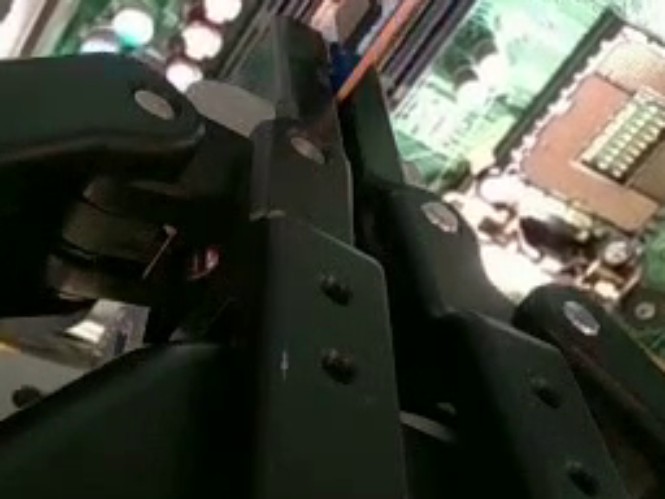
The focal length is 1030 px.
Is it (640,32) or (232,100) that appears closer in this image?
(232,100)

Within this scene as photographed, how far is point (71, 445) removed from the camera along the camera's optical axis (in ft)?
0.240

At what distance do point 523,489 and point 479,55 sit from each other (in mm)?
141

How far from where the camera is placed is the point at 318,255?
9.7 centimetres

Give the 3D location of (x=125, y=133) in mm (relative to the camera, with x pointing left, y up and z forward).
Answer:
(21, 12, 102)

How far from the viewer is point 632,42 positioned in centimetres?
21.5

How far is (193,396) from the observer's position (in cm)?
8.3

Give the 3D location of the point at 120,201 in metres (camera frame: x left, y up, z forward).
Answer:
(0.022, 0.005, 0.106)

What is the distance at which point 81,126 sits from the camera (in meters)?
0.097

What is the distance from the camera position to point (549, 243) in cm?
24.3

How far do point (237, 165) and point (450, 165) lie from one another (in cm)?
12.1

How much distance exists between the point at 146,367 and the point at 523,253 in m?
0.169

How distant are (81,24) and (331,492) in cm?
15.6

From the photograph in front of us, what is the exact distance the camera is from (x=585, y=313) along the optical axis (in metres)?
0.120

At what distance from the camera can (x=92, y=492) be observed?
71mm

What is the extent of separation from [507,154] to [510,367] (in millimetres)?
140

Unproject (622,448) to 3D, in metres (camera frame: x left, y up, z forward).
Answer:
(-0.029, -0.020, 0.109)

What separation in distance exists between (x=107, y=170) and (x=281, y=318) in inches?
1.15

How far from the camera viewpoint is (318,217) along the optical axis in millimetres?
110
